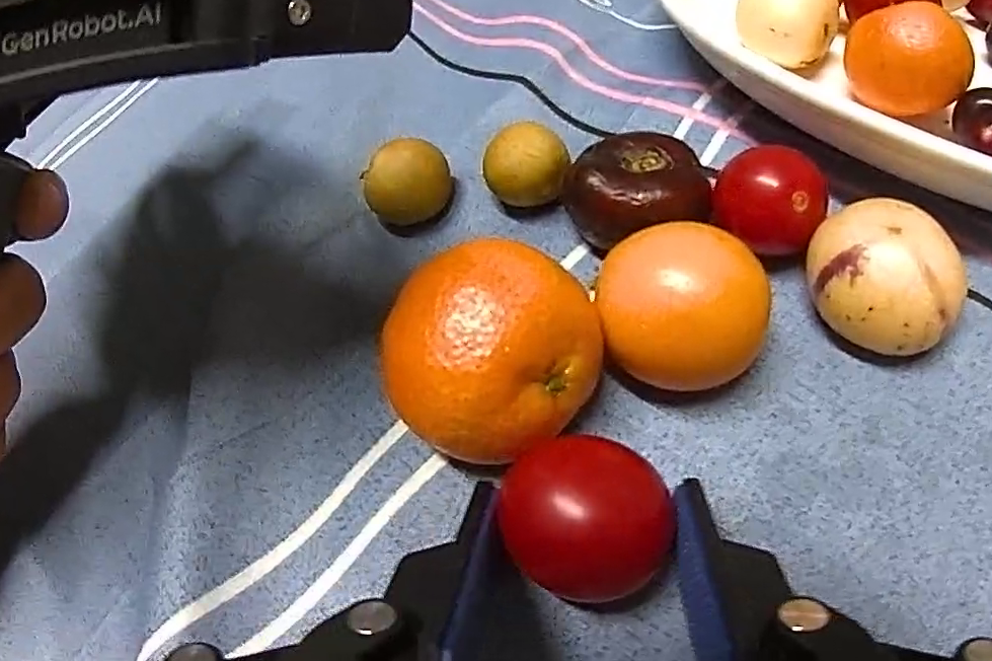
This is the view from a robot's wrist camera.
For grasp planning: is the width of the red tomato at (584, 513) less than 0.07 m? Yes
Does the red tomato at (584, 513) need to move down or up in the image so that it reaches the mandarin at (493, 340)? Up
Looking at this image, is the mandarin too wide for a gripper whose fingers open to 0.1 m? No
